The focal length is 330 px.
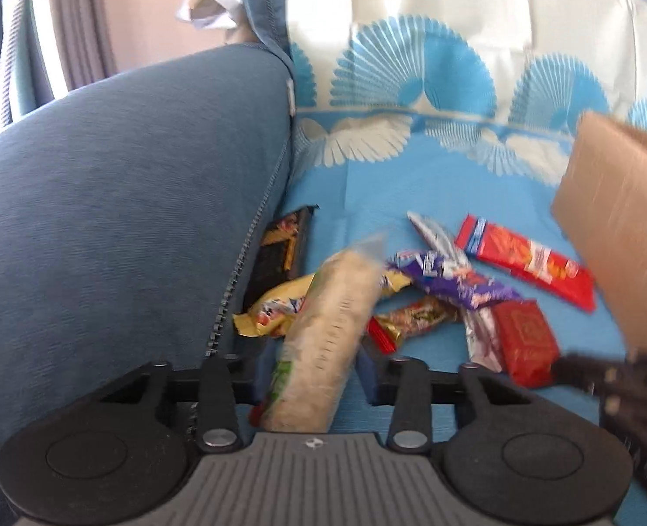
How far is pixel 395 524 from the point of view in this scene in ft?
0.125

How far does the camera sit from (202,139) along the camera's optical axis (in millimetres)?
164

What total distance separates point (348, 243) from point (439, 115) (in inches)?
12.50

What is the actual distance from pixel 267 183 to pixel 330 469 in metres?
0.267

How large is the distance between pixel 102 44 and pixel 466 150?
0.843 m

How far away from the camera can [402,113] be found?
436 mm

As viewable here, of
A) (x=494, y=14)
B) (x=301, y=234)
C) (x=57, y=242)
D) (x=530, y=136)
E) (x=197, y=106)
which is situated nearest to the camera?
(x=57, y=242)

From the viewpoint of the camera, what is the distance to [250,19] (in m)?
0.382

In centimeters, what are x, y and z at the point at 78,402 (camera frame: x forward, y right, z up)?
(6.0, -6.3, -3.6)

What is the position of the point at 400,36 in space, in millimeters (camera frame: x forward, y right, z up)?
(388, 116, 336)

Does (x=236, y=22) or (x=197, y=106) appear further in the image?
(x=236, y=22)

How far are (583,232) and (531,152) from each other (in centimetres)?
24.9

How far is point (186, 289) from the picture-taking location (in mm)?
134

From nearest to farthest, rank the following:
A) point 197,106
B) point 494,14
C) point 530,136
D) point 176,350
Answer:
point 176,350
point 197,106
point 494,14
point 530,136

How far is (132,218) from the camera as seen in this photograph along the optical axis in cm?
10.4

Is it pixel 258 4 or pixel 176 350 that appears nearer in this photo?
pixel 176 350

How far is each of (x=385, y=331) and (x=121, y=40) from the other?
0.871 meters

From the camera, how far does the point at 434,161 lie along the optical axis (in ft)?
1.267

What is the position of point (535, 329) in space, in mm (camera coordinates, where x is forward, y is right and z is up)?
(176, 138, -43)

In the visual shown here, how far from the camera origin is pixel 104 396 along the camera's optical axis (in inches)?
2.69

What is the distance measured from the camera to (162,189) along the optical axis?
12.3 cm

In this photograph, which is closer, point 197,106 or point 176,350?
point 176,350

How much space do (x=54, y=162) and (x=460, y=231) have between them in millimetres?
288
